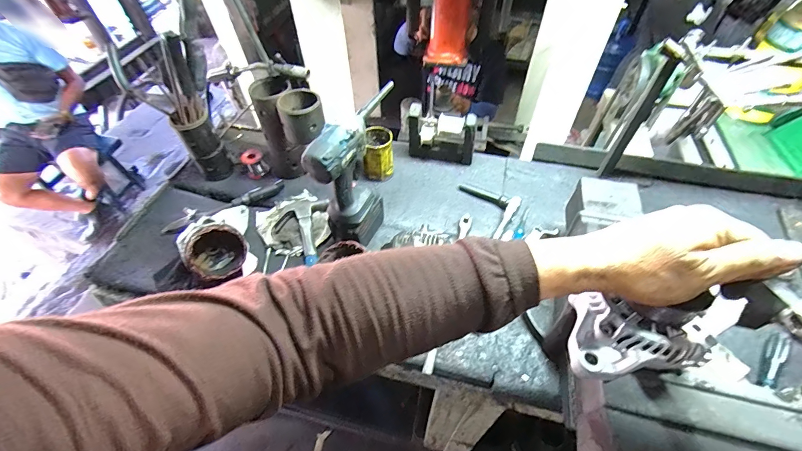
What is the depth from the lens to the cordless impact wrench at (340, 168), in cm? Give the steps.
Edges: (380, 90), (367, 244)
Real size across the view ≈ 30.6 cm
Size in pixels = sqrt((380 - 367)^2 + (244 - 90)^2) = 155 px
Focal length ≈ 350 px
Depth = focal length * real size / size in pixels = 350 * 30.6 / 155 = 69.1 cm
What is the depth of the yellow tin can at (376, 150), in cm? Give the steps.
Edges: (378, 125), (378, 181)
Real size across the view ≈ 13.8 cm
Size in pixels = 181 - 125 = 56 px
Depth = focal length * real size / size in pixels = 350 * 13.8 / 56 = 86.2 cm
